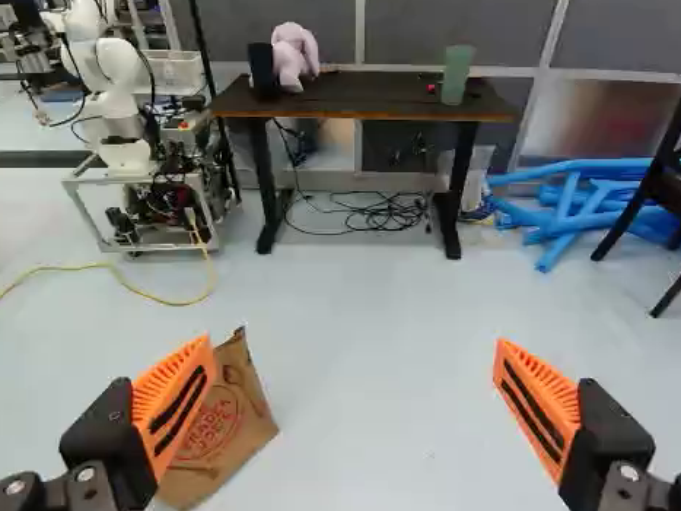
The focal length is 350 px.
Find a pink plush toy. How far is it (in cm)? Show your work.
Pixel: (293, 44)
Opposite edges: (292, 23), (299, 91)
Span in pixels = √((299 - 292)² + (91 - 23)²) = 68 px
Physical span ≈ 26.9 cm
Distance from the camera = focal length · physical span / span in pixels = 350 · 26.9 / 68 = 138.5 cm
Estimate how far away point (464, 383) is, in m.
1.117
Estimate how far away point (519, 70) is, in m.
1.588
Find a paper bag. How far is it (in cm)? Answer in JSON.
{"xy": [232, 427], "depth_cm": 89.7}
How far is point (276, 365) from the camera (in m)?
1.164
